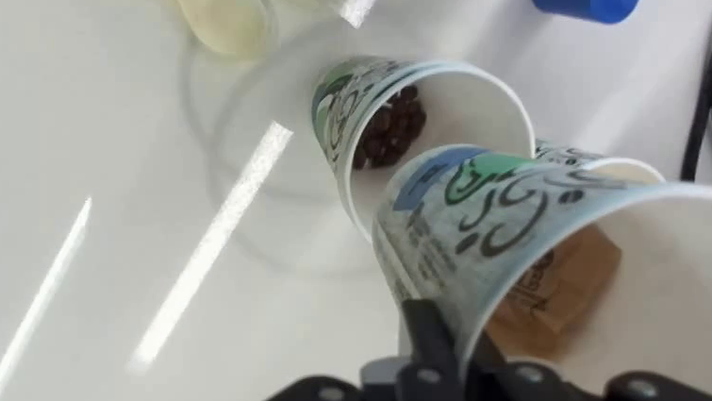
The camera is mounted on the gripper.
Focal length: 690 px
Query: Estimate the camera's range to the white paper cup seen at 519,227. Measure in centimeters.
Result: It's roughly 15.1 centimeters from the lens.
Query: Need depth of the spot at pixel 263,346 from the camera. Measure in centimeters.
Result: It's about 44.8 centimeters away.
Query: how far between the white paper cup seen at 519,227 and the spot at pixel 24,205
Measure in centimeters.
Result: Roughly 31.1 centimeters.
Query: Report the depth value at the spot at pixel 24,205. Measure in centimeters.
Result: Estimated at 37.3 centimeters.
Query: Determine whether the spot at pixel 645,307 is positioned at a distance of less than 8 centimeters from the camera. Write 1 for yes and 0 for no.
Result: 0
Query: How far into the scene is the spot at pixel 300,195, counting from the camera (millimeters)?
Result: I'd estimate 418 millimeters.
